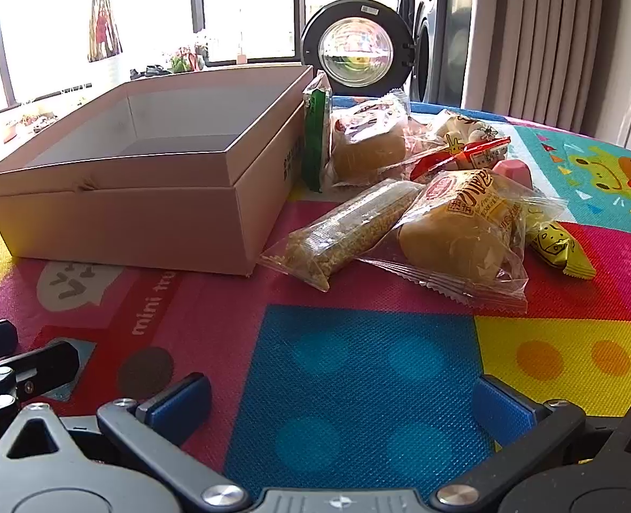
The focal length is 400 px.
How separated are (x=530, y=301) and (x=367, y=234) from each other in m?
0.093

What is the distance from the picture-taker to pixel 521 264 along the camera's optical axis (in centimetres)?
16.8

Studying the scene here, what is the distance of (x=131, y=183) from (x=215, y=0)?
8.839 feet

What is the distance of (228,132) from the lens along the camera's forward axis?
0.332 m

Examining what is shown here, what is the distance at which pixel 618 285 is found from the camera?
190mm

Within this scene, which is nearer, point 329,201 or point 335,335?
point 335,335

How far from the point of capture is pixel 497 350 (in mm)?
162

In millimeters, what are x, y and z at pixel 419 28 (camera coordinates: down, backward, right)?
(-954, -1425, 409)

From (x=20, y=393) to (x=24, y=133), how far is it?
3392 mm

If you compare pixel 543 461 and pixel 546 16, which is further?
pixel 546 16

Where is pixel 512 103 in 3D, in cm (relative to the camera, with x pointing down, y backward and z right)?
(-32.6, -71.8, 40.1)

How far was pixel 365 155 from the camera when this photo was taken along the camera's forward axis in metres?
0.257

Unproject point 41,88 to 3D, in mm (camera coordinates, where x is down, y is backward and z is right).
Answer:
(-1492, -2638, -2390)

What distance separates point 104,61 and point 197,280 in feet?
8.398

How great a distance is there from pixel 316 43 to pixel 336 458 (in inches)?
70.09

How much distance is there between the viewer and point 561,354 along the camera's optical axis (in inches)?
6.15

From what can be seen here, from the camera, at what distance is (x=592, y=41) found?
0.583 m

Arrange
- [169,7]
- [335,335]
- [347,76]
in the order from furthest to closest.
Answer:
[169,7]
[347,76]
[335,335]

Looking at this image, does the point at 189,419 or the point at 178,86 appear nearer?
the point at 189,419

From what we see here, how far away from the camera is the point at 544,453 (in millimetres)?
60

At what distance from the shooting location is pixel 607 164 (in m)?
0.322

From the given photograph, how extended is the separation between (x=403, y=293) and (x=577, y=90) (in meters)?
0.778

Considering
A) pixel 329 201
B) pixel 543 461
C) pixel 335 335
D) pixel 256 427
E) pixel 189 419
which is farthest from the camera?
pixel 329 201
